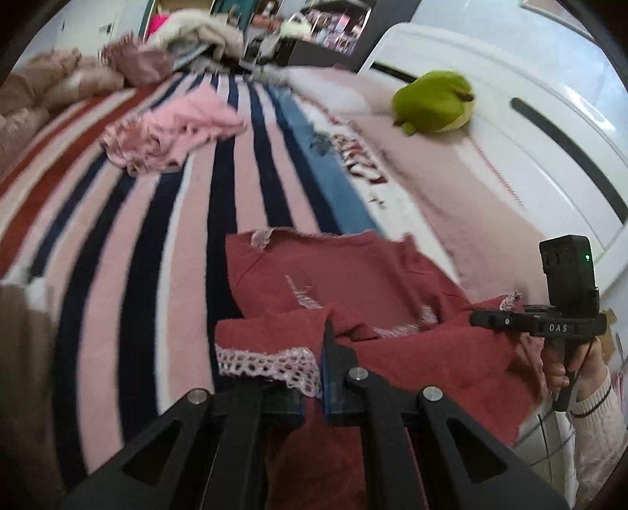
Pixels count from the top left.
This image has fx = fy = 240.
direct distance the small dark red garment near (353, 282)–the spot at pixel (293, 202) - 13 centimeters.
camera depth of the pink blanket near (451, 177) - 41 centimeters.
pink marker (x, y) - Not visible.
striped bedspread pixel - (157, 244)
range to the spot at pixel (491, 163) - 56 centimeters.
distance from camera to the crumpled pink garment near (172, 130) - 29 centimeters.
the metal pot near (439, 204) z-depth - Not visible.
